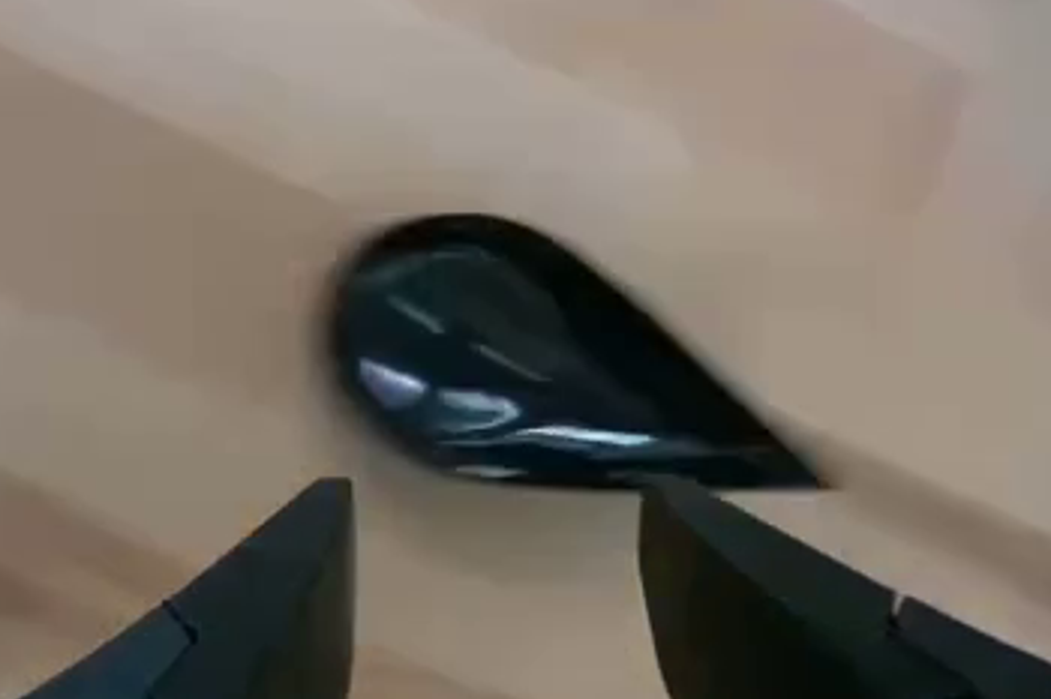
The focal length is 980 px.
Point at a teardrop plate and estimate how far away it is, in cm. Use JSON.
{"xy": [520, 391], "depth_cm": 17.7}
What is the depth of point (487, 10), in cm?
19.7
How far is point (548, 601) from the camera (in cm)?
19.3
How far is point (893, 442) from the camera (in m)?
0.20
